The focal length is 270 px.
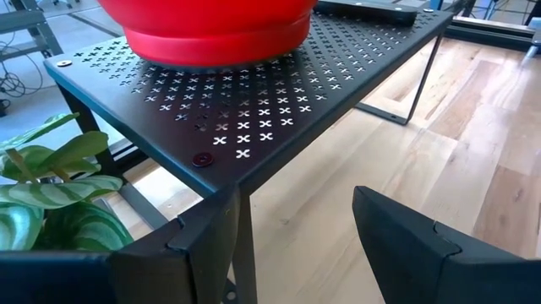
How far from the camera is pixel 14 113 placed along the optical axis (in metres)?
1.968

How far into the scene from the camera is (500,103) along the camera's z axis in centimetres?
40.1

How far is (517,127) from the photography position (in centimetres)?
35.7

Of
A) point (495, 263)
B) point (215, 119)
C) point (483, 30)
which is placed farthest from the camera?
point (483, 30)

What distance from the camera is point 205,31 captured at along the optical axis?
0.528 ft

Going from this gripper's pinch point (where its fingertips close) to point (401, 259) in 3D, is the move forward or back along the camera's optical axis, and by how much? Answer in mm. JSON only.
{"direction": "back", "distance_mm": 36}

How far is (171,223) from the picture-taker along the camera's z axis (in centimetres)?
7.2

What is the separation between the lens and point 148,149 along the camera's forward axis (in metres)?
0.144

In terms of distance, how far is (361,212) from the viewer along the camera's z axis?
0.098 m

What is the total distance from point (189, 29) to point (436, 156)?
0.303m

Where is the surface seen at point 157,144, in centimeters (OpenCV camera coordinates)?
(-5.8, -0.5, 13.8)

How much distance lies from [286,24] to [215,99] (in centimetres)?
6.9

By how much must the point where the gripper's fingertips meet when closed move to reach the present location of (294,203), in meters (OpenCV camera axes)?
(0.013, 0.031, 0.171)

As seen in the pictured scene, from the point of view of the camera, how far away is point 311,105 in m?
0.160

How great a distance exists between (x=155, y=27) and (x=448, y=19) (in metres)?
0.284

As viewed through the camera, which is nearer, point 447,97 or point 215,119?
point 215,119

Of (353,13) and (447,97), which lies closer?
(353,13)

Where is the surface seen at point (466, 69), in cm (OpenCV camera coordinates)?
(34.8, -15.2, 48.7)

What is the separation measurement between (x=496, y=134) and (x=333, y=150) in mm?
215

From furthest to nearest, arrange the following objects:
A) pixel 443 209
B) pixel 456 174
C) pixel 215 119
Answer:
pixel 456 174 → pixel 443 209 → pixel 215 119

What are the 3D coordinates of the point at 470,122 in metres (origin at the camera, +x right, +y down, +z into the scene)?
(0.271, -0.044, 0.371)

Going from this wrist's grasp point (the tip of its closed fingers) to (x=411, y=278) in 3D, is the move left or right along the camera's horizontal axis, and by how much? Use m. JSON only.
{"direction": "right", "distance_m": 0.025}

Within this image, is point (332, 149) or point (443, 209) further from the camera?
point (332, 149)

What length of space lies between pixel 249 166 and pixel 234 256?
2.18 inches

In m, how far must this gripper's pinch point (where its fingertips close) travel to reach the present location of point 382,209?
0.035

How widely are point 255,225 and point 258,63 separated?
0.150 meters

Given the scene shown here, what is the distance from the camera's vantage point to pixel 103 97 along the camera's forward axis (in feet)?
0.581
